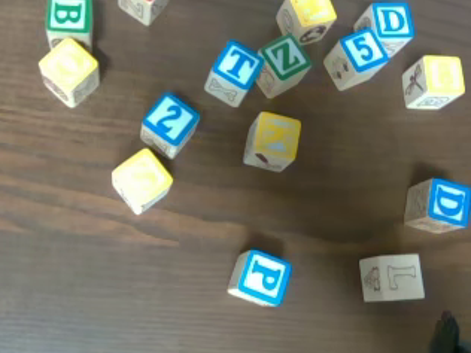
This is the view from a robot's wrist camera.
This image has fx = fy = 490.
1. Does nudging the yellow-faced cube @ [67, 66] on its left side, as the camera sees it, move it farther or closer, relative to the blue-edged cube @ [263, 271]?
Closer.
2. Were the blue-edged cube @ [263, 271] and the yellow-faced cube @ [67, 66] swapped, would the camera then see the yellow-faced cube @ [67, 66] to the left or right of the blue-edged cube @ [263, 271]?
Right.
